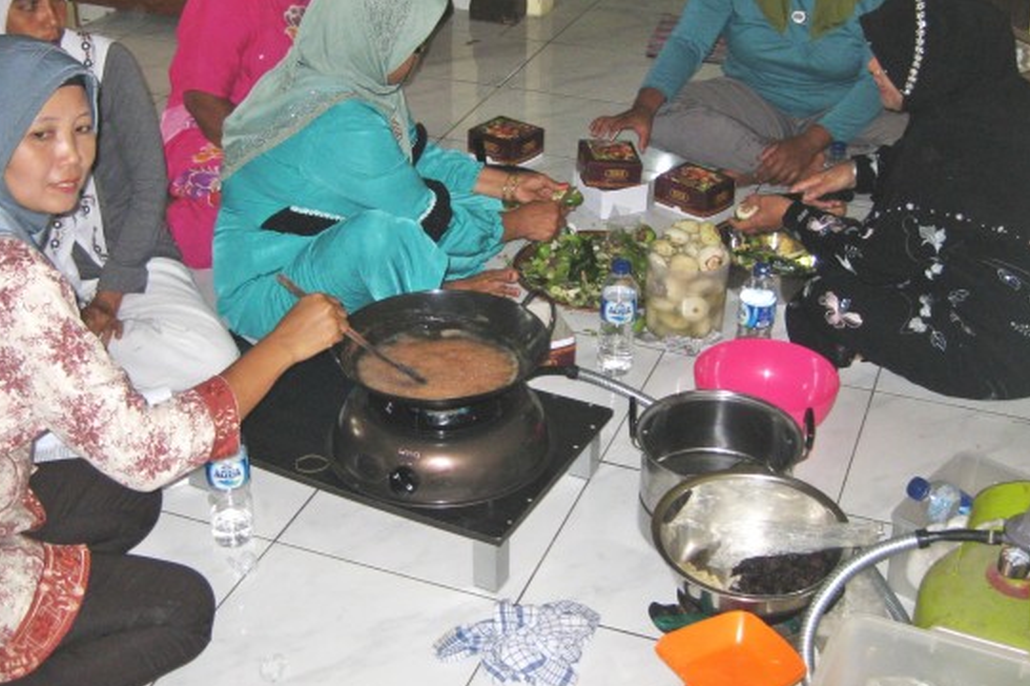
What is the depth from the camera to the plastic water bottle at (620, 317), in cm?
306.8
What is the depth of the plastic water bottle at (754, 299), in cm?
304.1
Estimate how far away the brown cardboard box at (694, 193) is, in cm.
370.3
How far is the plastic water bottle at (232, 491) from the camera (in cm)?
257.6
